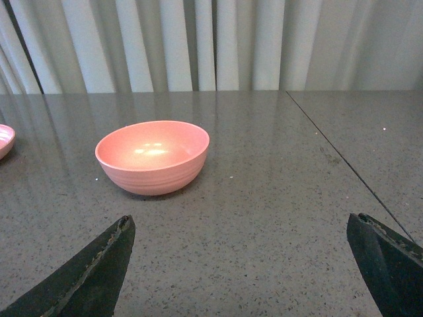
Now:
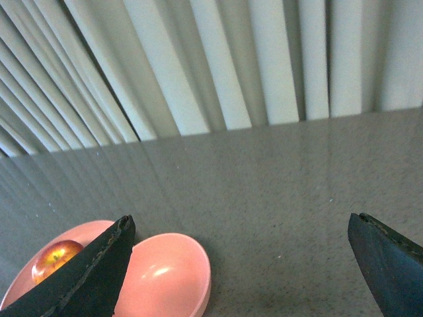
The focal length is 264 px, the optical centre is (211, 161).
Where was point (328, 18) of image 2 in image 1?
[214, 10]
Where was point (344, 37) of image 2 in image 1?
[224, 25]
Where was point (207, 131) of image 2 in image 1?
[113, 91]
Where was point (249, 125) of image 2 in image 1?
[151, 91]
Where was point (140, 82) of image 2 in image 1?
[53, 36]
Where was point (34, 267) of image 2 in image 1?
out of view
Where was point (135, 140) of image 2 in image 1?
[37, 92]
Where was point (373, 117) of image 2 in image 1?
[247, 93]
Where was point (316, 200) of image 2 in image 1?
hidden
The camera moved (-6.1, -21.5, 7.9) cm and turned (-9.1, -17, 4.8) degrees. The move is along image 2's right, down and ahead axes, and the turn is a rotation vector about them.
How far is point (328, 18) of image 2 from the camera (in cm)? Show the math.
Same point in image 1: (214, 10)
Lens distortion: small
With the camera's turn undone = (214, 10) rotated by (9.1, 17, -4.8) degrees = (283, -64)
Shift in y = -64 - 18 = -82 px
Pixels from centre = -64 - 161 = -225 px
Depth = (focal length × move down - pixels from centre × move ahead) / shift = (264 × (-21.5) - (-225) × 7.9) / (-82) = (-5676 - (-1777.5)) / (-82) = -3898.5 / (-82) = 47.5 cm
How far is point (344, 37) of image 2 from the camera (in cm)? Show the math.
Same point in image 1: (224, 25)
Lens distortion: small
With the camera's turn undone = (224, 25) rotated by (9.1, 17, -4.8) degrees = (296, -48)
Shift in y = -48 - 37 = -85 px
Pixels from centre = -48 - 161 = -209 px
Depth = (focal length × move down - pixels from centre × move ahead) / shift = (264 × (-21.5) - (-209) × 7.9) / (-85) = (-5676 - (-1651.1)) / (-85) = -4024.9 / (-85) = 47.4 cm
